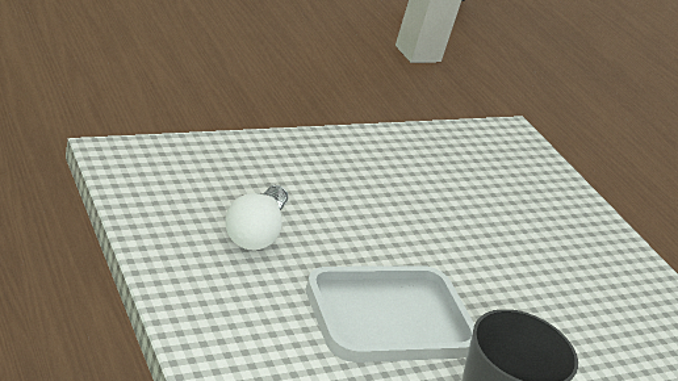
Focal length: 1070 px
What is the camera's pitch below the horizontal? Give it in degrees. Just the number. 34
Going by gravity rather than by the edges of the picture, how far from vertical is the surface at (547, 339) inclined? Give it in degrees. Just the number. 8
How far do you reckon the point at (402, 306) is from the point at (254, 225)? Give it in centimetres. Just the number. 17
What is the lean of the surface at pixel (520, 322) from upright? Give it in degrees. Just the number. 8
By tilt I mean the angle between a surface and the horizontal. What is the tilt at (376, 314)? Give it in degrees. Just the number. 0
